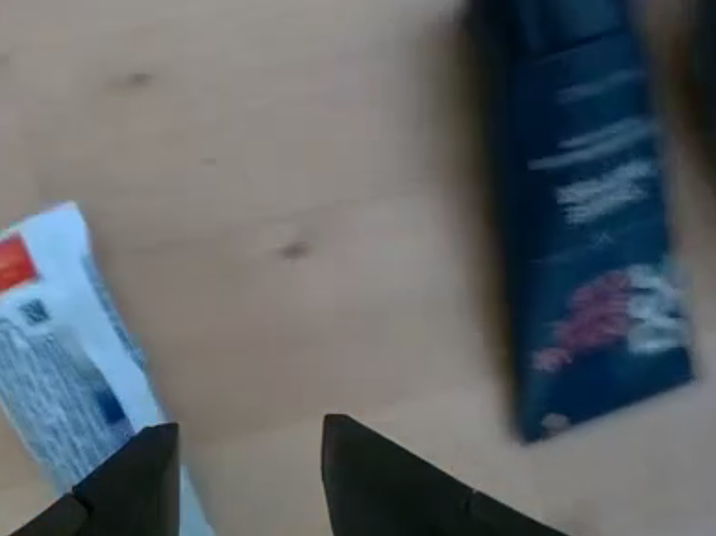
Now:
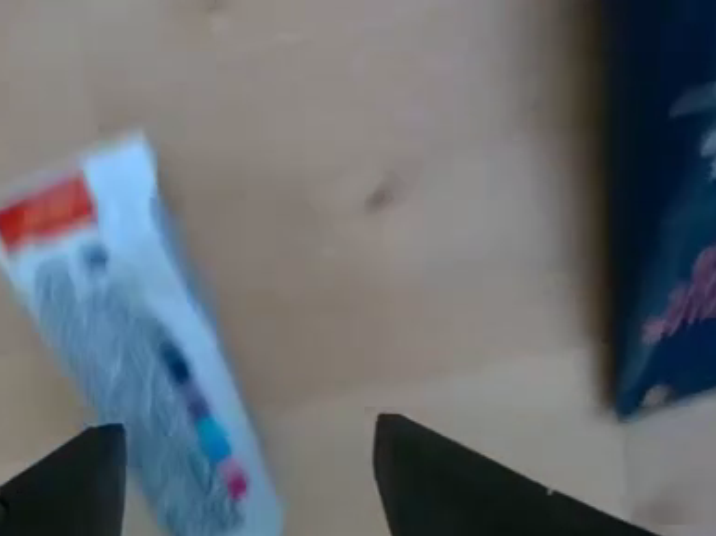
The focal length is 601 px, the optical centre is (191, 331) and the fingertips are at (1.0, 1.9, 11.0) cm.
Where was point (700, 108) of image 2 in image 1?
[556, 163]
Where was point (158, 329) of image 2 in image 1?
[93, 373]
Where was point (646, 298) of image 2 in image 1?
[534, 330]
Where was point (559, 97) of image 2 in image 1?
[451, 154]
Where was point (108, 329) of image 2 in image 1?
[48, 375]
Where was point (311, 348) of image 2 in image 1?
[239, 385]
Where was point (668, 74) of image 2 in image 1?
[525, 135]
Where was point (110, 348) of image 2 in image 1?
[49, 392]
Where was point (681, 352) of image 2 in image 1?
[574, 379]
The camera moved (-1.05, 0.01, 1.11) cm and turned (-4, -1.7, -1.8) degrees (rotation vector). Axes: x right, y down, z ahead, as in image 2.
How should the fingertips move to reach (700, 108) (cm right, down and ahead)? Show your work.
Match in image 1: (556, 163)
Lens distortion: small
Corrected for the turn = (556, 163) rotated by (4, 1.7, 1.8) degrees = (595, 126)
Shift in x = 595 - 700 = -105 px
Pixels from centre = 595 - 191 = 404 px
Depth = (focal length × move right - pixels from centre × move ahead) / shift = (601 × (-1.05) - 404 × 1.11) / (-105) = (-631.05 - 448.44) / (-105) = -1079.49 / (-105) = 10.3 cm
Right of the camera = (x - centre x) × depth / focal length = (700 - 191) × 10.3 / 601 = 8.7 cm
Down from the camera = (y - centre y) × depth / focal length = (108 - 331) × 10.3 / 601 = -3.8 cm
From the fingertips = (right, down, depth) - fingertips = (8.7, -3.8, 10.3) - (1.0, 1.9, 11.0) = (7.7, -5.7, -0.7) cm
Between the fingers? no
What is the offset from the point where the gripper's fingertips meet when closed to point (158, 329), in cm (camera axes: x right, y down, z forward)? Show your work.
Match in image 1: (93, 373)
Lens distortion: small
Corrected for the turn = (93, 373) rotated by (4, 1.7, 1.8) degrees = (111, 328)
Shift in x = 111 - 158 = -47 px
Pixels from centre = 111 - 191 = -80 px
Depth = (focal length × move right - pixels from centre × move ahead) / shift = (601 × (-1.05) - (-80) × 1.11) / (-47) = (-631.05 - (-88.8)) / (-47) = -542.25 / (-47) = 11.5 cm
Right of the camera = (x - centre x) × depth / focal length = (158 - 191) × 11.5 / 601 = -0.6 cm
Down from the camera = (y - centre y) × depth / focal length = (329 - 331) × 11.5 / 601 = 0.0 cm
From the fingertips = (right, down, depth) - fingertips = (-0.6, 0.0, 11.5) - (1.0, 1.9, 11.0) = (-1.6, -1.9, 0.5) cm
Between the fingers? maybe
